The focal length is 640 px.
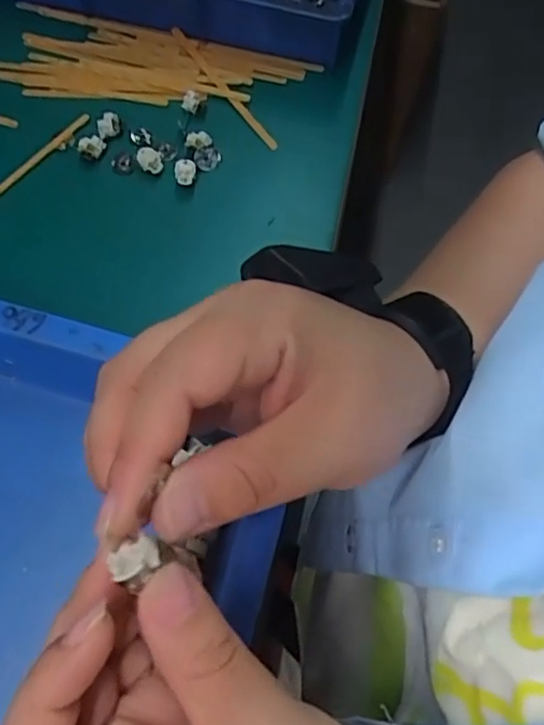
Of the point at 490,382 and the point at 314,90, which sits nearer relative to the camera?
the point at 490,382

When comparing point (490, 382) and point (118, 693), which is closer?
point (118, 693)

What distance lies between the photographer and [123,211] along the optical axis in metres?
0.391

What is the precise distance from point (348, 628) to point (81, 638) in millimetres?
175

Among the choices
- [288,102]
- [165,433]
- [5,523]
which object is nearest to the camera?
[165,433]

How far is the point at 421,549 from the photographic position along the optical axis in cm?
21.4

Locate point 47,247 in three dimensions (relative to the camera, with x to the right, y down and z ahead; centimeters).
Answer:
(-13.9, -7.1, 38.8)

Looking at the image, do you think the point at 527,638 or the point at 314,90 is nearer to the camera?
the point at 527,638

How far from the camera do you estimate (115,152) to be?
1.296 feet

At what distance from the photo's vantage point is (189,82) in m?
0.422

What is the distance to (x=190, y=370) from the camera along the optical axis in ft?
0.565

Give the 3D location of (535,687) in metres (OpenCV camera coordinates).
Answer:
(0.068, 0.083, 0.169)

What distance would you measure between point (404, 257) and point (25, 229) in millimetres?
1123

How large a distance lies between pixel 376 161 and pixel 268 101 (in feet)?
2.869

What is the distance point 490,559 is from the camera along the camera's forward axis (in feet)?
0.623

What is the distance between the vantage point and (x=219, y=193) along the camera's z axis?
1.288ft

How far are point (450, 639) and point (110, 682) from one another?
10.1 centimetres

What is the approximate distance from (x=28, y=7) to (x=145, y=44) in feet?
0.320

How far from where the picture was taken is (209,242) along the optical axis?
0.392 metres

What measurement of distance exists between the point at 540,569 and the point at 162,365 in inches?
4.57

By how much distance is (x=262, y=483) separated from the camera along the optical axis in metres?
0.175

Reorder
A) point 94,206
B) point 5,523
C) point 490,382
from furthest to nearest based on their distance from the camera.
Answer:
point 94,206 > point 5,523 > point 490,382

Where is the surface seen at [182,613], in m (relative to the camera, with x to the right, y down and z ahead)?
(-0.023, 0.064, 0.165)
